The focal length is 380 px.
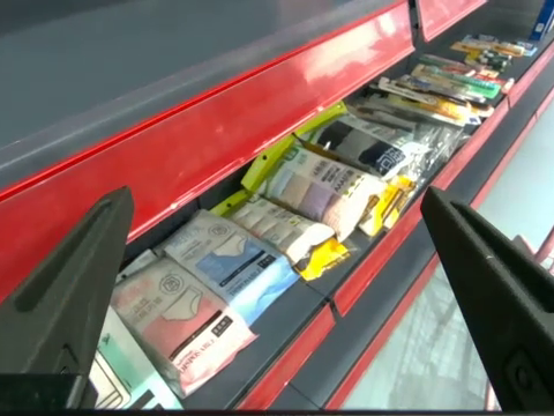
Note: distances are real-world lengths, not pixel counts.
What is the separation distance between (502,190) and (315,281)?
4.395 ft

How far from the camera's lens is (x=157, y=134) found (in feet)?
0.528

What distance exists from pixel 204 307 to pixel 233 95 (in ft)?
1.325

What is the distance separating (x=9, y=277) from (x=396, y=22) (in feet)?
0.975

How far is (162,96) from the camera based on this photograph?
0.539 feet

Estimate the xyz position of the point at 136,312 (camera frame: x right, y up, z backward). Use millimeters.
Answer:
(-204, -152, -537)

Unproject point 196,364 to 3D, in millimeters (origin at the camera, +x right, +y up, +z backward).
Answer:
(-103, -200, -477)

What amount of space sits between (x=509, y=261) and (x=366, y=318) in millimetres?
960

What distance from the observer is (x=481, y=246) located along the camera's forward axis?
0.102 metres

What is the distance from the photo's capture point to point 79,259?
0.091m

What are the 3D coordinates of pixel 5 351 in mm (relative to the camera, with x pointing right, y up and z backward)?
(-50, -26, -66)

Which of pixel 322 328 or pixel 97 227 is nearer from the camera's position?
pixel 97 227

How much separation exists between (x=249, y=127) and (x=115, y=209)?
0.101 meters

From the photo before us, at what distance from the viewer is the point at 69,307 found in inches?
3.18

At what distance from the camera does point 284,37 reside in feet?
0.701

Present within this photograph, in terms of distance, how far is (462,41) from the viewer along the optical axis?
52.66 inches

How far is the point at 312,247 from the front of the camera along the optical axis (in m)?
0.638

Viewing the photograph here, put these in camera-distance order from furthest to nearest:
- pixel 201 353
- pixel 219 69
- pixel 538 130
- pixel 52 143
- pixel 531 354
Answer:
pixel 538 130 → pixel 201 353 → pixel 219 69 → pixel 52 143 → pixel 531 354

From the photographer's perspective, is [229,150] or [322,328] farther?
[322,328]

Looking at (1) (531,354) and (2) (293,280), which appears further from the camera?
(2) (293,280)

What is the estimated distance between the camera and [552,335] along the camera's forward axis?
0.078 metres

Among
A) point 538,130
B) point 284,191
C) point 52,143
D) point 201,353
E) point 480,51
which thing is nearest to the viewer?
point 52,143

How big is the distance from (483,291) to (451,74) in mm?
1190
